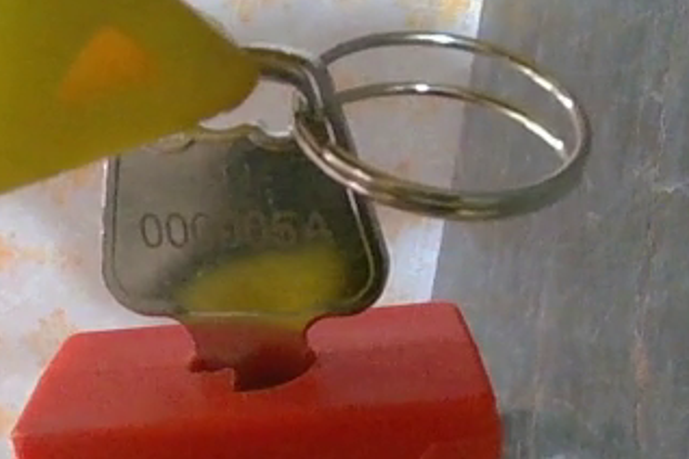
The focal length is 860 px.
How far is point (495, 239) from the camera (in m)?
0.490
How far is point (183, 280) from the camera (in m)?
0.074
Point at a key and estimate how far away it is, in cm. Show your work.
Pixel: (230, 241)
Opposite edges: (170, 316), (305, 158)
Size in the image = √((305 - 170)² + (316 - 158)²) = 208 px
Actual size ≈ 1.8 cm
Distance = focal length × actual size / size in the image = 860 × 1.8 / 208 = 7.4 cm
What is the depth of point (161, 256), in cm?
7.4
